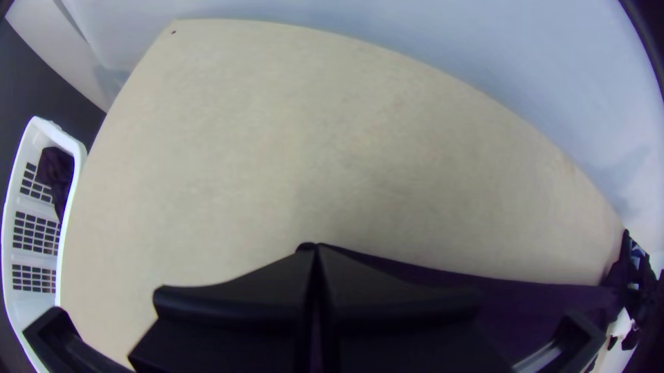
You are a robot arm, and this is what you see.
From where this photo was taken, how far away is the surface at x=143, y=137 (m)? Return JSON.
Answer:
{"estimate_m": 0.182}
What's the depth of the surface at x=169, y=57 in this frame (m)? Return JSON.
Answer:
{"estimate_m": 0.205}
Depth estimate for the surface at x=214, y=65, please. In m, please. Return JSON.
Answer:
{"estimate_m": 0.200}
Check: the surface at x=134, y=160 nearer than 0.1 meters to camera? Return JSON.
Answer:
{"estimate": false}
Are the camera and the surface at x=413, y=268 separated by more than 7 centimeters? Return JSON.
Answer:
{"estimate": true}
